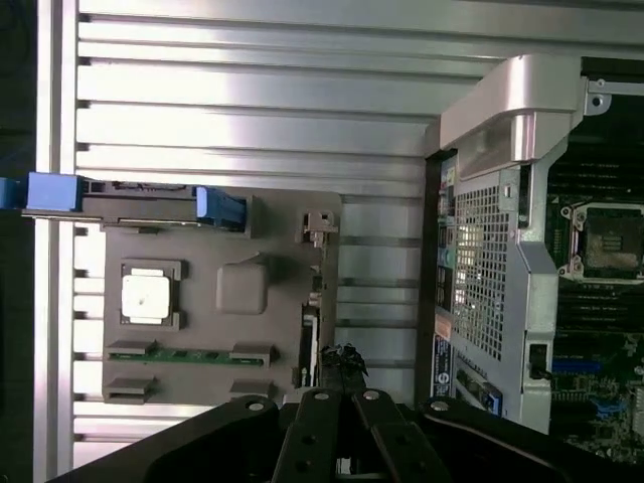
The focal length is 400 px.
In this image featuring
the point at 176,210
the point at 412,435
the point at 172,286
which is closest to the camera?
the point at 412,435

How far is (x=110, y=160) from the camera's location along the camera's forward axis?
0.37m

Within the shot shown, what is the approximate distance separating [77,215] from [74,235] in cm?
18.3

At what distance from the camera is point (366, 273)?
384mm

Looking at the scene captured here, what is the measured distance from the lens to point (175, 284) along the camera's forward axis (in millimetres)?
364

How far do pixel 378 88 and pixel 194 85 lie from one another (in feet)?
0.57

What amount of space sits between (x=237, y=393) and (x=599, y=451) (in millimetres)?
349

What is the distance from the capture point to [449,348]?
370 mm

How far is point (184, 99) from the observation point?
37.3 centimetres

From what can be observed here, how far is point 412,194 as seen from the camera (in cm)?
38.1

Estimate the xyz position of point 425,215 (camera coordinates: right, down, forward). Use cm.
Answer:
(9.6, -2.8, 36.6)

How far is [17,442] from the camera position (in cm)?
123.2

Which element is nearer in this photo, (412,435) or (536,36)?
(412,435)

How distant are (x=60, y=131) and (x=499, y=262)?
397 mm

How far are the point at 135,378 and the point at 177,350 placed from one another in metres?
0.05

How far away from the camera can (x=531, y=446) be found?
0.08 metres

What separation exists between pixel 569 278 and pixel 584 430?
0.481ft

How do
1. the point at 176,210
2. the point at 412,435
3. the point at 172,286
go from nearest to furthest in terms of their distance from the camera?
the point at 412,435 < the point at 176,210 < the point at 172,286

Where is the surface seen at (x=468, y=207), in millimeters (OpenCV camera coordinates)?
(112, -29, 302)

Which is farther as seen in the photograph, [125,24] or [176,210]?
[125,24]

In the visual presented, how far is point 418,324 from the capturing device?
0.37 metres

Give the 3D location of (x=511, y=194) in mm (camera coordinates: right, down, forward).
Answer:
(113, -30, 233)

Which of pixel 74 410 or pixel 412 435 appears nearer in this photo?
pixel 412 435
